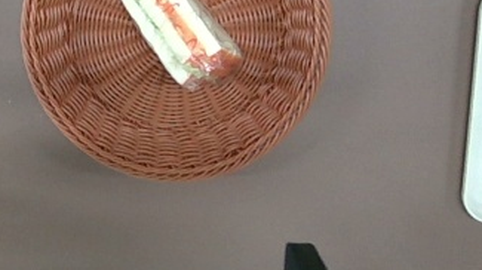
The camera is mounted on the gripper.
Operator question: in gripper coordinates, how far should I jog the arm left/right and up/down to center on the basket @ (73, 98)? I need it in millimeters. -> left by 76 mm, down by 49 mm
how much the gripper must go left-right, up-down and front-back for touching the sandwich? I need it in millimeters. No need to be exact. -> right by 28 mm, up by 39 mm, forward by 342 mm
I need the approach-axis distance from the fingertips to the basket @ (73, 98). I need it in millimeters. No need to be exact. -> ~417 mm
